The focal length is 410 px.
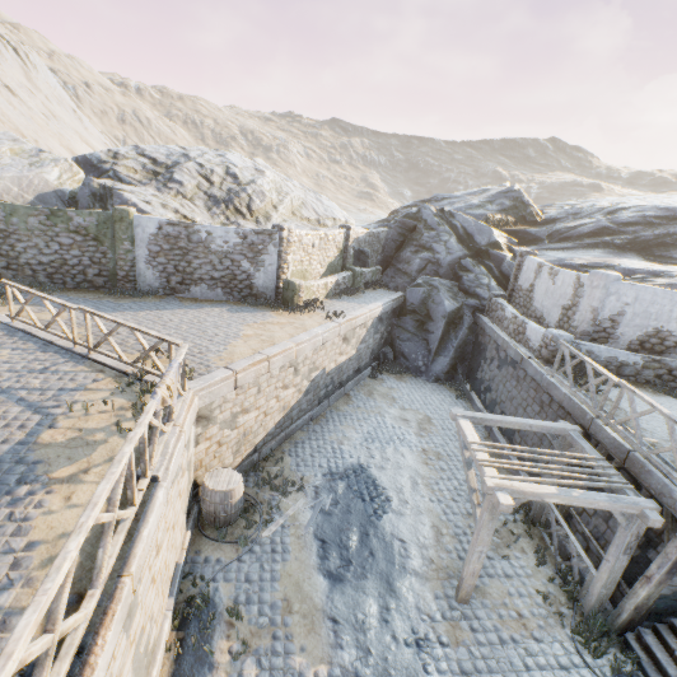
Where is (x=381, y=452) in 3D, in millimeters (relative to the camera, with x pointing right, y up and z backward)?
(1414, -3869, -13618)

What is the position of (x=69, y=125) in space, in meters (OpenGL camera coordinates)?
(-40.55, 31.88, -61.57)

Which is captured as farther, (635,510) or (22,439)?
(635,510)

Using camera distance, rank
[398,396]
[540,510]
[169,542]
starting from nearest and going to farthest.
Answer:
1. [169,542]
2. [540,510]
3. [398,396]

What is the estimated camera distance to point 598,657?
7.73 metres

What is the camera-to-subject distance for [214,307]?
51.8 ft

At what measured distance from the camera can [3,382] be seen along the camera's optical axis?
27.7ft

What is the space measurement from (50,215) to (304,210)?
53.6 feet

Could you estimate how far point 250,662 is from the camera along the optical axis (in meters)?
6.84

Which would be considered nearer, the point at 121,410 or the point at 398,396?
the point at 121,410

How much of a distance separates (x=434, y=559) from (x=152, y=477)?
22.9 ft

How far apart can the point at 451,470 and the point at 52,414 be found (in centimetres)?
1110

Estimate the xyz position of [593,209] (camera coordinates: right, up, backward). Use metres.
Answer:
(17.08, 8.60, -28.55)

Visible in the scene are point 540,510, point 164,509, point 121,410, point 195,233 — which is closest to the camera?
point 164,509

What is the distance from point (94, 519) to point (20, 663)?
1329mm

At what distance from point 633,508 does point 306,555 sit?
671 cm

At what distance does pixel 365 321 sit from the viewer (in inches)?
697

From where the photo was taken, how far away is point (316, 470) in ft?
40.2

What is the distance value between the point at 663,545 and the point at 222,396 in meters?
9.77

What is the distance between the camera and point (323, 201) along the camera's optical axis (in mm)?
31833

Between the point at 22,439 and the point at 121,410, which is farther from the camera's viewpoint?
the point at 121,410

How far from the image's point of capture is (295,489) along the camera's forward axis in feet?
36.8

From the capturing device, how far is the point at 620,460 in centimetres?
939
